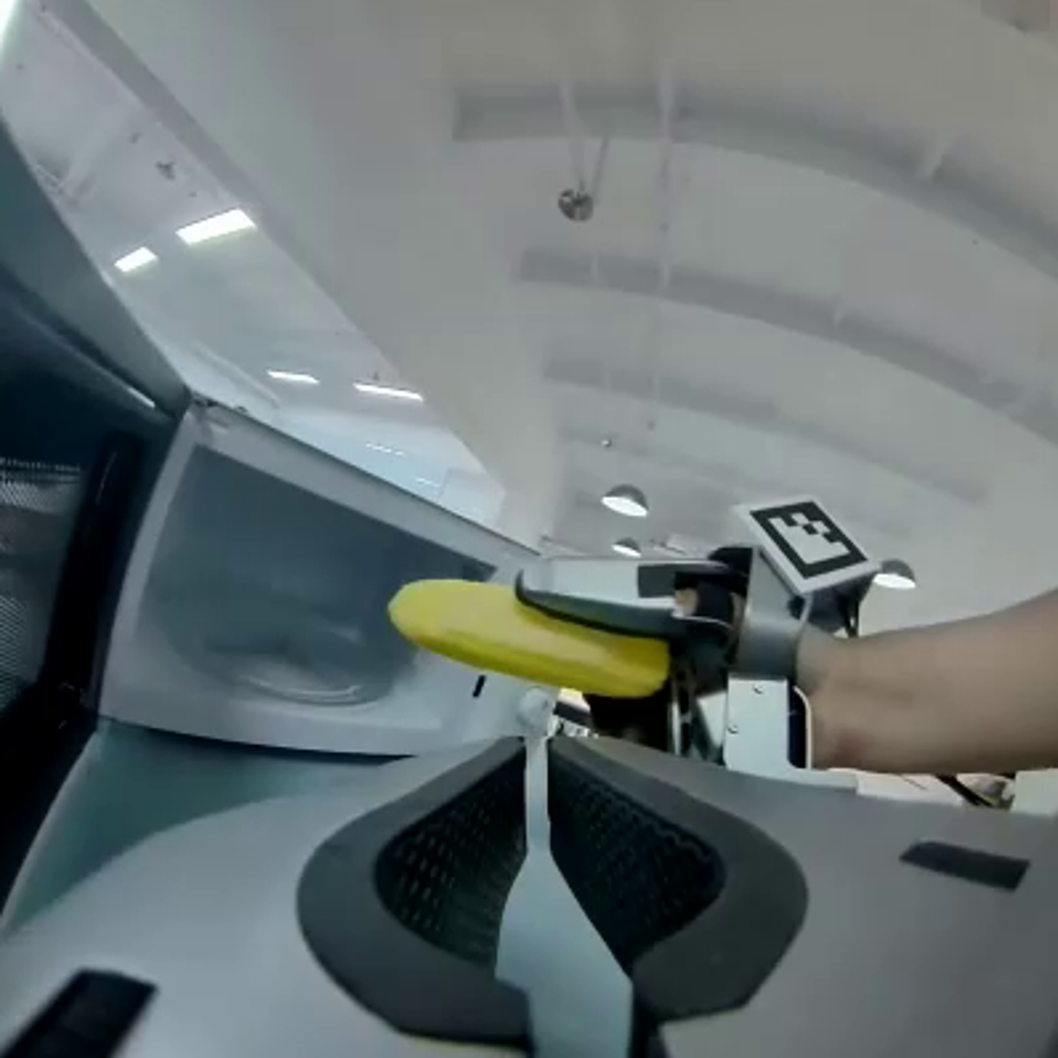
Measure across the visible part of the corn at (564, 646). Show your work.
Actual span ≈ 15.2 cm
Endpoints: (390, 599), (665, 674)
Span in pixels = sqrt((665 - 390)^2 + (674 - 599)^2) = 285 px
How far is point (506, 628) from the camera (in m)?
0.193
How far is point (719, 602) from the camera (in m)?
0.179
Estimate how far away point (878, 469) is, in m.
3.731
